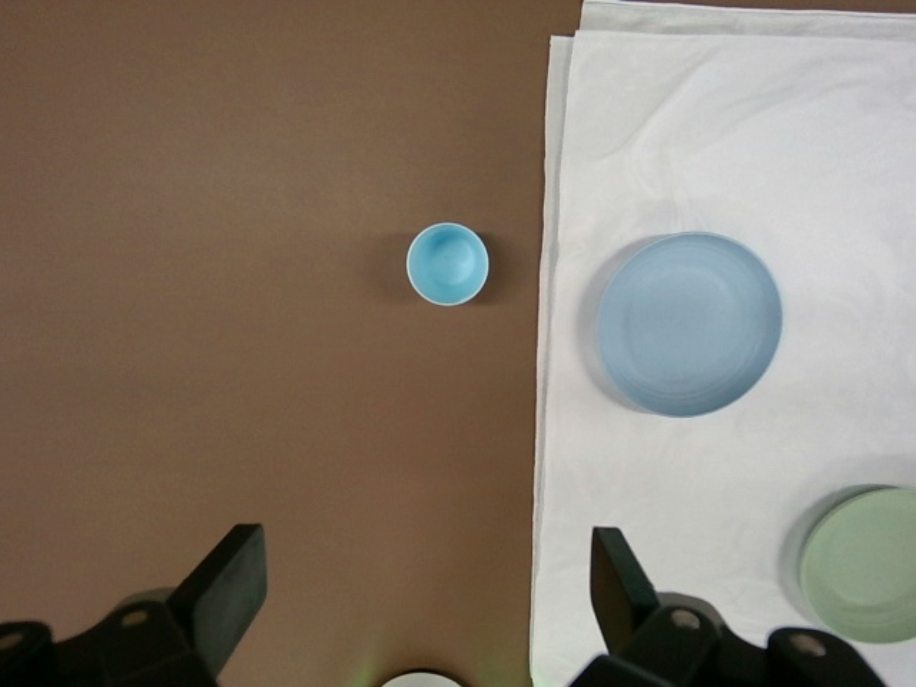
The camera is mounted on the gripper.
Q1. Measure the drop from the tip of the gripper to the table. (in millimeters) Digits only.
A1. 453

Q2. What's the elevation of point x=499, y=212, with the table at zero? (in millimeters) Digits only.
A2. 0

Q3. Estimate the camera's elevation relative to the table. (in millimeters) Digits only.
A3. 604

